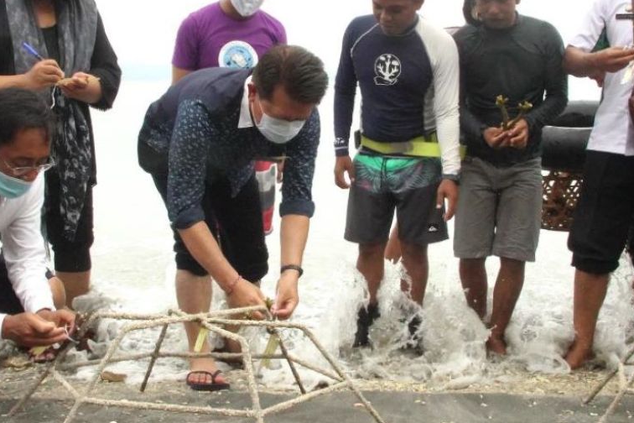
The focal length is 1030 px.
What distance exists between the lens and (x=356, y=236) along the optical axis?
4522 millimetres

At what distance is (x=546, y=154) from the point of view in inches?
189

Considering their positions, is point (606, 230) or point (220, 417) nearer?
point (220, 417)

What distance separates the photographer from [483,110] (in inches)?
175

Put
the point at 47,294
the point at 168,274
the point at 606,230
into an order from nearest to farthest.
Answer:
the point at 47,294 → the point at 606,230 → the point at 168,274

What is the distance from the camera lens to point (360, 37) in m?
4.46

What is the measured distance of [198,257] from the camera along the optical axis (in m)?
3.56

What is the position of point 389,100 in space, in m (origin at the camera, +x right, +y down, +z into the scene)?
(0.31, -0.48, 4.43)

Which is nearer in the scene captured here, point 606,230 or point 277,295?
point 277,295

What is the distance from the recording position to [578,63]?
169 inches

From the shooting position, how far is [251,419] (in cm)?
342

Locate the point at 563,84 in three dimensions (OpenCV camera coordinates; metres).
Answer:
(1.05, -0.54, 4.40)

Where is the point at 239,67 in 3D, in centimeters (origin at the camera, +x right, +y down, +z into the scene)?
(-31, -58, 413)

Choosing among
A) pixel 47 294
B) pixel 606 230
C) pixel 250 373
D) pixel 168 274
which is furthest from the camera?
pixel 168 274

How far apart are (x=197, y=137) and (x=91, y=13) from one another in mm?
1045

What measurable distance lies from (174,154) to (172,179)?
0.30ft

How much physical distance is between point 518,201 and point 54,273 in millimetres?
1937

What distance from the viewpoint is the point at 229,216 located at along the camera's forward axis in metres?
4.12

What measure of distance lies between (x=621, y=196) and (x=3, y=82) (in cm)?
251

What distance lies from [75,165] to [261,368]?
1.11 metres

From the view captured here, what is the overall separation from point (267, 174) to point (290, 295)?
4.57 feet

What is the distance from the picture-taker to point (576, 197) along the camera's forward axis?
15.6 feet

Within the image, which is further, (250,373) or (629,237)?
(629,237)
